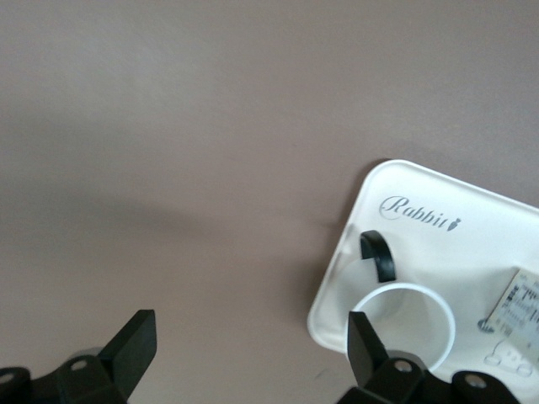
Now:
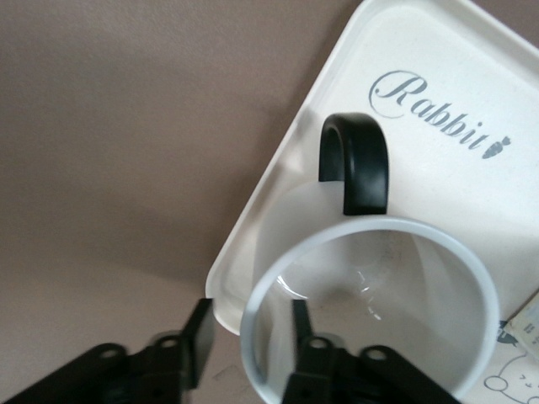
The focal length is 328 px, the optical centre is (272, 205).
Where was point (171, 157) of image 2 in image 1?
[281, 256]
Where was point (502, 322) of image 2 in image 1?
[484, 320]
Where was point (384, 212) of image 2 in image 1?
[395, 279]
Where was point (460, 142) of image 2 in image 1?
[433, 225]
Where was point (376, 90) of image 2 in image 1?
[383, 207]
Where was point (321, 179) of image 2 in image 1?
[363, 258]
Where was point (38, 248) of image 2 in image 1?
[213, 314]
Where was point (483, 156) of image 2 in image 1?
[447, 230]
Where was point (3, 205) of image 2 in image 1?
[196, 294]
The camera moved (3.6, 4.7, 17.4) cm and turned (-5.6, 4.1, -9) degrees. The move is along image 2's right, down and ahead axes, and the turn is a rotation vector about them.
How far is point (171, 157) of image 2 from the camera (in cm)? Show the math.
In image 1: (281, 256)
Lens distortion: small
Corrected for the turn = (281, 256) rotated by (5.6, -4.1, 9) degrees = (252, 223)
Parallax in x = 252 - 171 = 81 px
Pixels from centre = 252 - 272 = -20 px
Depth = (focal length * move right - pixels from centre * move ahead) / parallax = (328 * 3.6 - (-20) * 17.4) / 81 = (1180.8 - (-348)) / 81 = 1528.8 / 81 = 18.9 cm
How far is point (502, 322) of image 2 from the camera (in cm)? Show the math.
In image 1: (484, 320)
Lens distortion: small
Corrected for the turn = (484, 320) rotated by (5.6, -4.1, 9) degrees = (430, 309)
Parallax in x = 430 - 502 = -72 px
Pixels from centre = 430 - 272 = 158 px
Depth = (focal length * move right - pixels from centre * move ahead) / parallax = (328 * 3.6 - 158 * 17.4) / (-72) = (1180.8 - 2749.2) / (-72) = -1568.4 / (-72) = 21.8 cm
